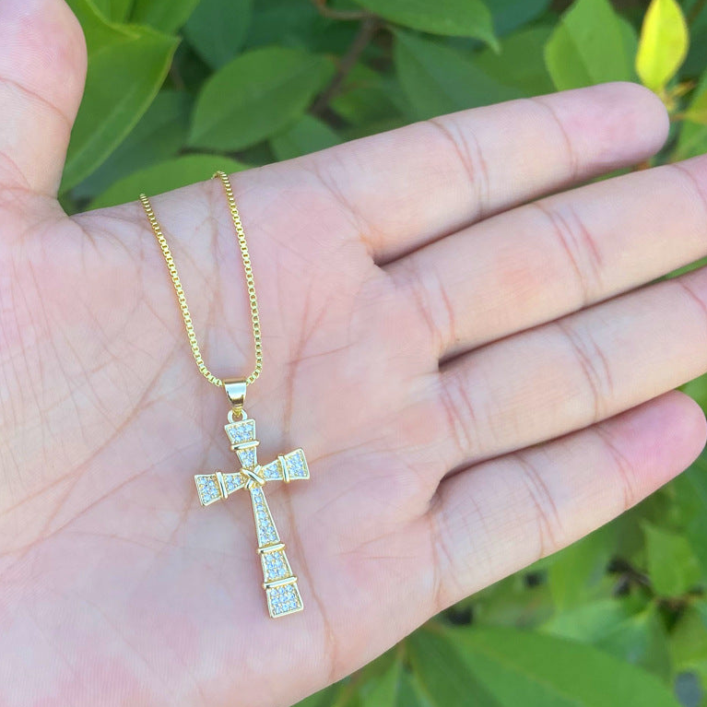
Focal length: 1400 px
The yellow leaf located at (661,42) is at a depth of 278 mm.
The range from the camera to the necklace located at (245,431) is 270 mm.
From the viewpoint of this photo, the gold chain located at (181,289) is 275 mm away.
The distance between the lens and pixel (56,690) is 253 mm.
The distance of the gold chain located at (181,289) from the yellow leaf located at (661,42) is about 107 mm.
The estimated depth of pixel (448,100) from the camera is 296 mm.
